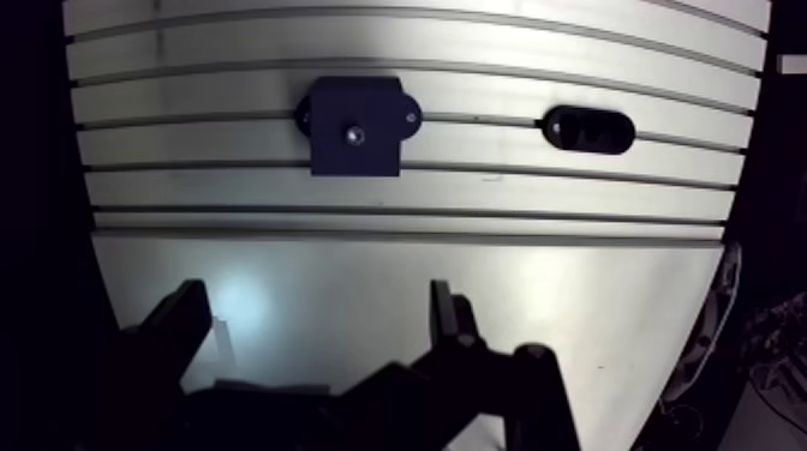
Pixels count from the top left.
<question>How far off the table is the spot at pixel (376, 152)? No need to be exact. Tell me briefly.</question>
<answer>It's 3 inches up.</answer>
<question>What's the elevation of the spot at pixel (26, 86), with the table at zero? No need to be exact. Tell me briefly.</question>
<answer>Its height is 1 inch.</answer>
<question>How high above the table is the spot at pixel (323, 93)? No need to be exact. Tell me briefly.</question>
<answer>It's 3 inches up.</answer>
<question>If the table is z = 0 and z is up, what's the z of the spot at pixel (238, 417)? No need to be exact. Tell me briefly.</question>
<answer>It's 14 inches up.</answer>
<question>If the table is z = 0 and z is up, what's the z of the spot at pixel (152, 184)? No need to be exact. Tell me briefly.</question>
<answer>It's 0 inches up.</answer>
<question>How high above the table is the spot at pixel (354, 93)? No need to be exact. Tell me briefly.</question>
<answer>It's 3 inches up.</answer>
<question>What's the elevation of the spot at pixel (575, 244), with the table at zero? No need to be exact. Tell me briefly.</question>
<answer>It's 0 inches up.</answer>
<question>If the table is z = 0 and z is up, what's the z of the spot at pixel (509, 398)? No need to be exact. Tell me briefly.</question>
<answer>Its height is 14 inches.</answer>
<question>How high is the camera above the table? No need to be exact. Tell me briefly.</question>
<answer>The camera is at 17 inches.</answer>
